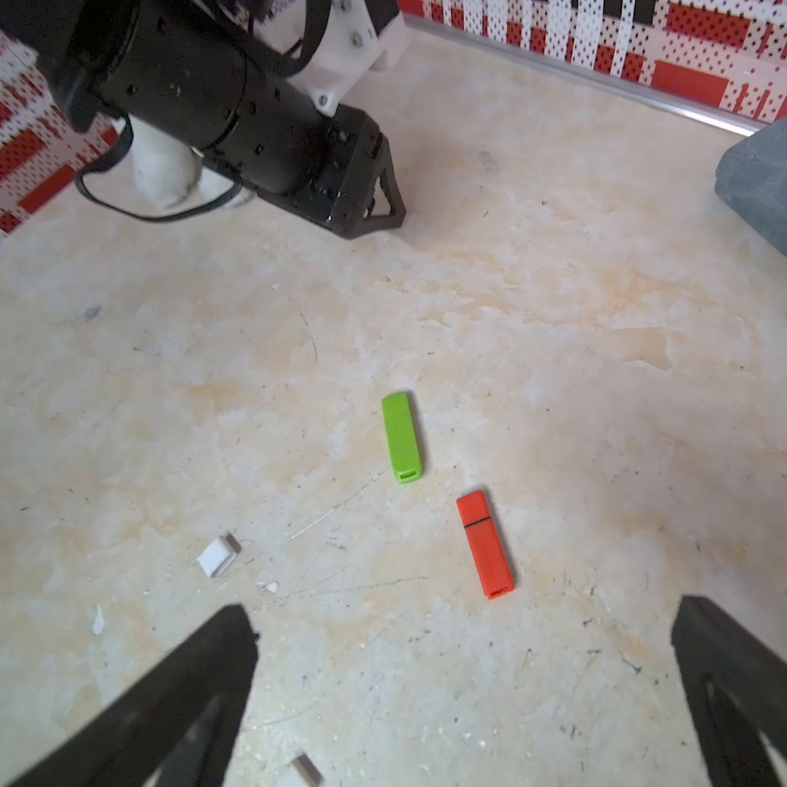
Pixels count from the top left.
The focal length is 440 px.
Measured sideways from the fingers, the position of the red usb drive at (475,515) is 8 mm to the right.
